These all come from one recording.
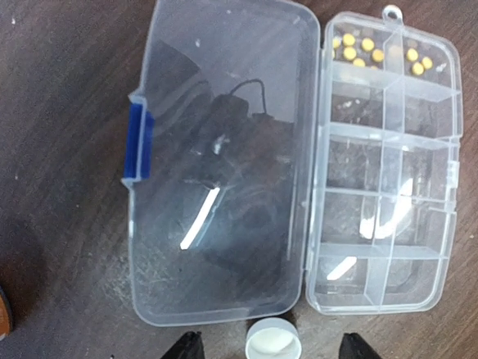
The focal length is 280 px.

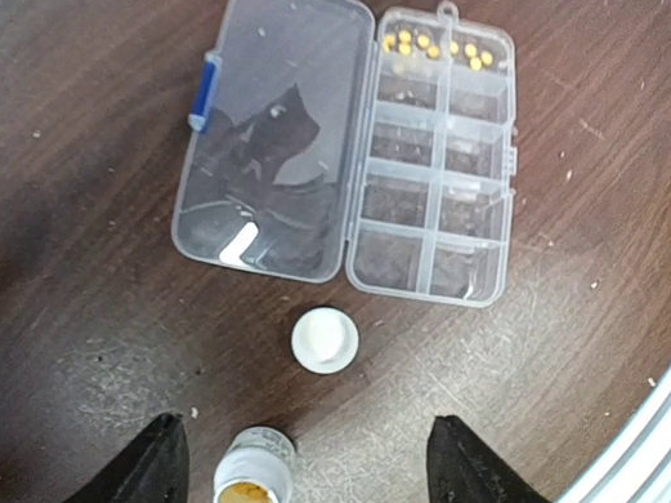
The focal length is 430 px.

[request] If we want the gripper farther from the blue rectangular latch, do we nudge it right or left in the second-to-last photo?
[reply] right
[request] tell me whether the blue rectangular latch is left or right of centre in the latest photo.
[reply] left
